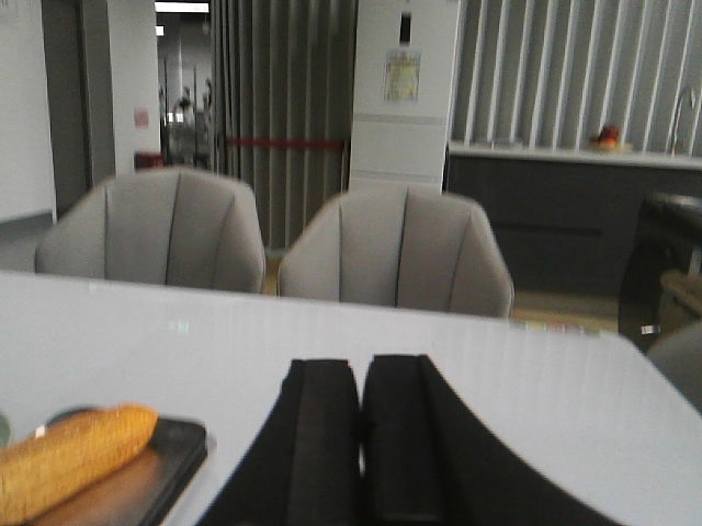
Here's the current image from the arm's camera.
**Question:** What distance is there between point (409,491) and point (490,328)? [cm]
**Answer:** 79.0 cm

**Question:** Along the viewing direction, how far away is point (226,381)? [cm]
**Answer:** 62.2 cm

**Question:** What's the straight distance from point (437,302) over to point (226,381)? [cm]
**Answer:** 61.7 cm

